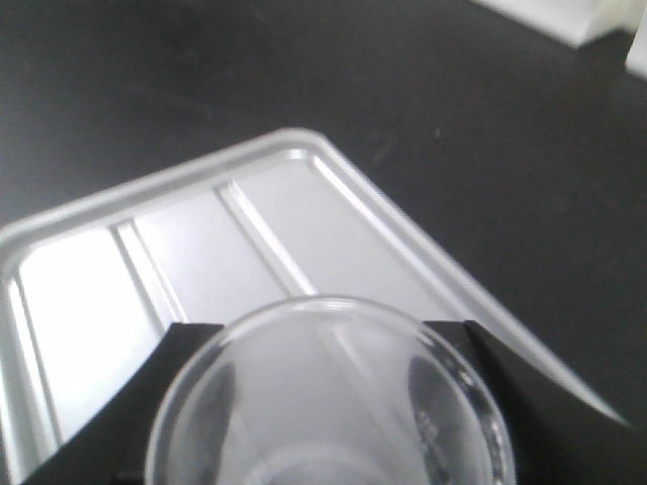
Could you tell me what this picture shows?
A silvery ridged tray lies on a dark surface, with a rounded, shiny, see-through-looking part close to the camera at the bottom and some white shapes at the top right.
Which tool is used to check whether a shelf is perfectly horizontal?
A spirit level.
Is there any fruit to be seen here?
No, there isn't any.
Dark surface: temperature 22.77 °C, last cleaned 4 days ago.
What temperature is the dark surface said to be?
The dark surface is said to be at 22.77 °C.
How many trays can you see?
There is one tray.
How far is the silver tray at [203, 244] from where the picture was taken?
It's about 0.206 metres away.
